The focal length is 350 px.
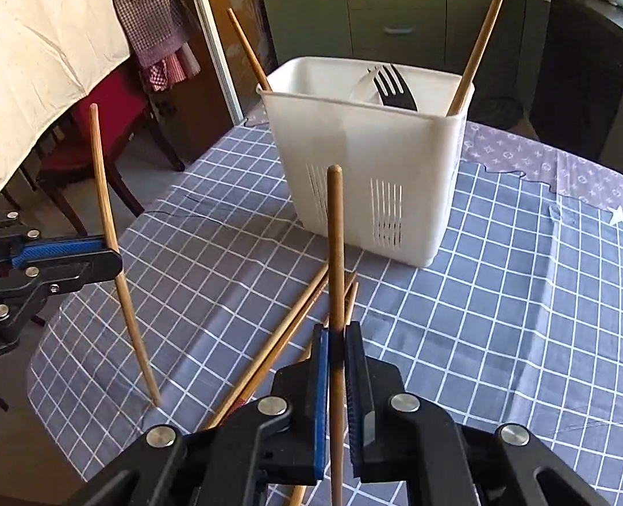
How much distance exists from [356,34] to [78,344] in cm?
174.6

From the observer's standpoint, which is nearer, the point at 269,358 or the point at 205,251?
the point at 269,358

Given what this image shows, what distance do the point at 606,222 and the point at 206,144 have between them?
157.0 cm

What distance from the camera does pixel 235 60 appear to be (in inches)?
51.01

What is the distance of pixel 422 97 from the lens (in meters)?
0.232

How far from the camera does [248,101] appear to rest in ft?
4.800

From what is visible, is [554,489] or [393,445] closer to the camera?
[554,489]

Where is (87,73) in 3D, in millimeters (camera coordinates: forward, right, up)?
(857, -724, 569)

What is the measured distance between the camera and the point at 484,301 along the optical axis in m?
0.275

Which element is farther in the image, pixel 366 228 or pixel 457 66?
pixel 457 66

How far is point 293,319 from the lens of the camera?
0.297m

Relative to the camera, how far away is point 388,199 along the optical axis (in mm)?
254

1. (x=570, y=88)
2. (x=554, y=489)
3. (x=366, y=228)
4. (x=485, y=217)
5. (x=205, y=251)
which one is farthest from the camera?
(x=570, y=88)

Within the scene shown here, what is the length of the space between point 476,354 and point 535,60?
164.0 cm

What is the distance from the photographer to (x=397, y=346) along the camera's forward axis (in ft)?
0.881

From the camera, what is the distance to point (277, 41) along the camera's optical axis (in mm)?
1600

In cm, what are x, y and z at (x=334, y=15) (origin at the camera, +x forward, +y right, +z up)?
(144.0, 9.5, 115.2)

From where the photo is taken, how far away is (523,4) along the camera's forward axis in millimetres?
1143

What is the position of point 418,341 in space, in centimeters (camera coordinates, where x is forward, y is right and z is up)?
(26.7, 8.5, -7.1)

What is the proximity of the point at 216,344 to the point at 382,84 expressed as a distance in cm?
25.4

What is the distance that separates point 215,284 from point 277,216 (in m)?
0.098

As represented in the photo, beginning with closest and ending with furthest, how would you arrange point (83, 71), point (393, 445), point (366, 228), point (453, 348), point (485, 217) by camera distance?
1. point (393, 445)
2. point (453, 348)
3. point (366, 228)
4. point (485, 217)
5. point (83, 71)

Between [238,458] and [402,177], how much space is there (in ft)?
0.673
